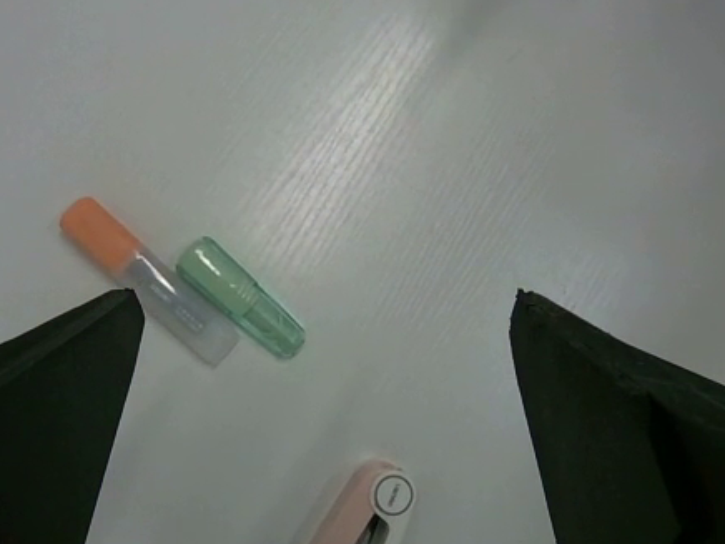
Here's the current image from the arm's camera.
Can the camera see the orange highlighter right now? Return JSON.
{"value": true}
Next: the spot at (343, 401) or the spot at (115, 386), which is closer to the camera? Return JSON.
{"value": "spot at (115, 386)"}
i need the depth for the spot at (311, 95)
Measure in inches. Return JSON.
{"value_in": 15}
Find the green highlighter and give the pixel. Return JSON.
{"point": [241, 298]}
